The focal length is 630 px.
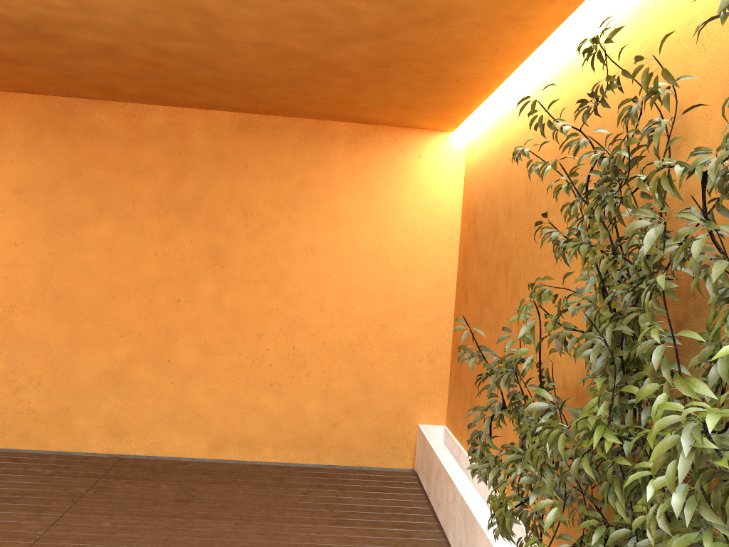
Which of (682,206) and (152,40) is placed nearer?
(682,206)

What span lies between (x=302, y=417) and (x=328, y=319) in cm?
88

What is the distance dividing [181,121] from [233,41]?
1910mm

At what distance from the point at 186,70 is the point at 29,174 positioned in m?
1.98

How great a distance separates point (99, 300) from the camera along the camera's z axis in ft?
17.7

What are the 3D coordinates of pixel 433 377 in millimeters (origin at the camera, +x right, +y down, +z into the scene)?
(615, 917, 5591)

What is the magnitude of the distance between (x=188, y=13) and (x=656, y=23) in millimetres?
2261

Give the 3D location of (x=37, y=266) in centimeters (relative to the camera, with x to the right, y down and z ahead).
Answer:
(-277, -6, 534)

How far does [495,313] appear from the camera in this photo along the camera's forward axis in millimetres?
4298

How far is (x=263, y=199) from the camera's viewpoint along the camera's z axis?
215 inches

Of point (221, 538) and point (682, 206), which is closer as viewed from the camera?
point (682, 206)

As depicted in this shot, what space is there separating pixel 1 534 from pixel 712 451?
3.97 m

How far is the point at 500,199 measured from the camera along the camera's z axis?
14.4 ft

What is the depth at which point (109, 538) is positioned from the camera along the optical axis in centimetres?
379

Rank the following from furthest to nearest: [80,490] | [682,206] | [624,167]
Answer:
[80,490] > [682,206] > [624,167]

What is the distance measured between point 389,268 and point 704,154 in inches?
158

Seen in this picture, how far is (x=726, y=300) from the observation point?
157 cm

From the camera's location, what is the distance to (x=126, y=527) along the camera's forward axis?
3.96 meters

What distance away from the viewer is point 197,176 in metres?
5.42

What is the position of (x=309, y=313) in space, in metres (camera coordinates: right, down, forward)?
(-0.48, 0.34, 5.51)

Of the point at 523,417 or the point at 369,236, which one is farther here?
the point at 369,236

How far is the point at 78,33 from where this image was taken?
147 inches

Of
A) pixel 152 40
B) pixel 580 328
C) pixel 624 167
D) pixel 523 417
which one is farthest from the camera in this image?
pixel 152 40
